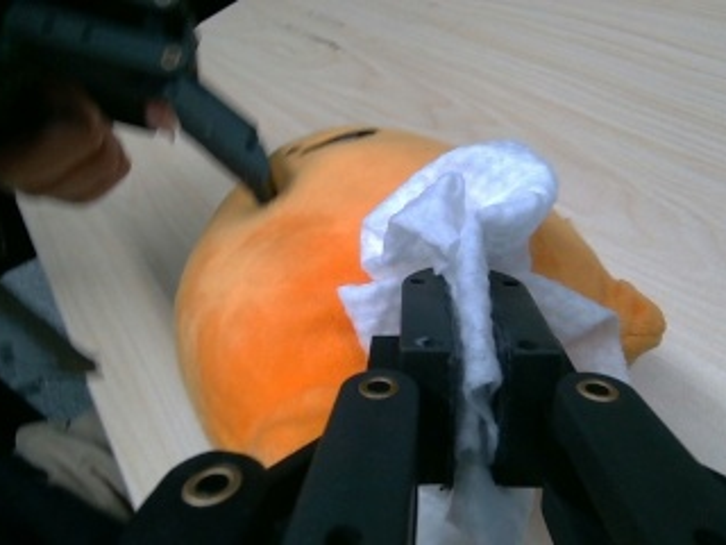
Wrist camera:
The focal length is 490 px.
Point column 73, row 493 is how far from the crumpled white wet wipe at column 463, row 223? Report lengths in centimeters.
33 cm
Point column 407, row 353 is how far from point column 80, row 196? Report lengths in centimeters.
18 cm
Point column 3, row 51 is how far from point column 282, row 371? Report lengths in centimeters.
12 cm
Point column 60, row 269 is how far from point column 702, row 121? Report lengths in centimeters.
38 cm
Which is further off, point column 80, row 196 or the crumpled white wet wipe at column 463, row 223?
Point column 80, row 196
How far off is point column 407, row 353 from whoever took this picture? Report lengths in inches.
3 in
